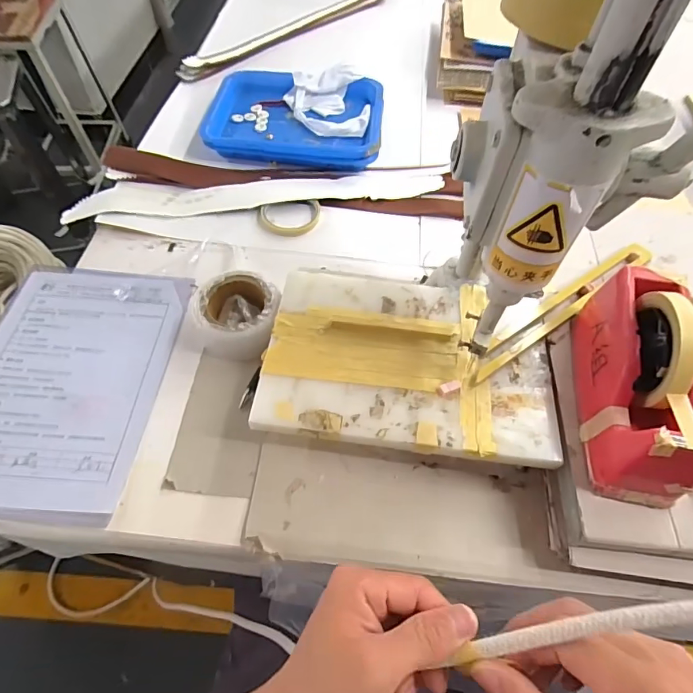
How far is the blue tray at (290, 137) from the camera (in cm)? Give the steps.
Endpoints: (203, 115), (382, 126)
Real span ≈ 30.5 cm
Span in the image = sqrt((382 - 203)^2 + (126 - 115)^2) = 179 px
Focal length ≈ 450 px
Distance from the camera = focal length * real span / span in the image = 450 * 30.5 / 179 = 76.7 cm
